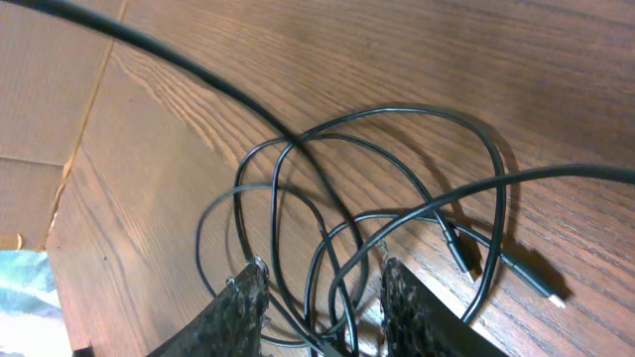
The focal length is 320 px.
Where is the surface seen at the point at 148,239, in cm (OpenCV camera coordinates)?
(-22.2, 8.4, 42.8)

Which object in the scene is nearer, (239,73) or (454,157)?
(454,157)

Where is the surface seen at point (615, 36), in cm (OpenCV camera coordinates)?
(15.1, -7.1, 16.0)

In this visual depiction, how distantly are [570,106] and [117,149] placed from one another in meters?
0.596

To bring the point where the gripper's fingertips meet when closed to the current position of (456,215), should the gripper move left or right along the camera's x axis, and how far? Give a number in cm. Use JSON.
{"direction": "right", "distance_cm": 8.6}

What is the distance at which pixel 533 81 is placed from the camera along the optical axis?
18.0 centimetres

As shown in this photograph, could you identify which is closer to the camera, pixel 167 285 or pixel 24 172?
pixel 167 285

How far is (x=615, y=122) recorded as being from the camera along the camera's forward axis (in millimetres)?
156

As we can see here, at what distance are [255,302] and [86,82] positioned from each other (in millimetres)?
747

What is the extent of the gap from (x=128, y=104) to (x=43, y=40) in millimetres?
218

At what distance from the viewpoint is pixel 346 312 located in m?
0.225

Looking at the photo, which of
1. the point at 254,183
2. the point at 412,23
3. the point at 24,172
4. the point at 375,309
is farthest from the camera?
the point at 24,172

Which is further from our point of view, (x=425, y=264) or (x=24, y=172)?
(x=24, y=172)

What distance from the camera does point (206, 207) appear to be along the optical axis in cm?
35.4

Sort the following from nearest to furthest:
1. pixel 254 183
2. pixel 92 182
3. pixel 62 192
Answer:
pixel 254 183, pixel 92 182, pixel 62 192

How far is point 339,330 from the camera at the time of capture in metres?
0.228

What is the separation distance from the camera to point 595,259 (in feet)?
0.502

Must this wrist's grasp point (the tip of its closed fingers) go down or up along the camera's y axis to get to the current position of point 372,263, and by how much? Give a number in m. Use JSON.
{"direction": "down", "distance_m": 0.025}

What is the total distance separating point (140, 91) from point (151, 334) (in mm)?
362

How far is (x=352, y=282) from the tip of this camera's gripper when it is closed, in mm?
145

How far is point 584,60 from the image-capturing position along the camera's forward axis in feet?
0.545

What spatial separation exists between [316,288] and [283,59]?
0.698ft

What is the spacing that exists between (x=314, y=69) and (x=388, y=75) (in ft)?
0.247

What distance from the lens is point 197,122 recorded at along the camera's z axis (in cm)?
39.1

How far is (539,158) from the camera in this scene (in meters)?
0.173

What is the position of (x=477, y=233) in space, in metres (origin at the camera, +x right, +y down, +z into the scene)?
(0.094, 0.033, 0.184)

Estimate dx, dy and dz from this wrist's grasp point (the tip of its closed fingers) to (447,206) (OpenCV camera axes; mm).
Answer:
(83, -16, 103)
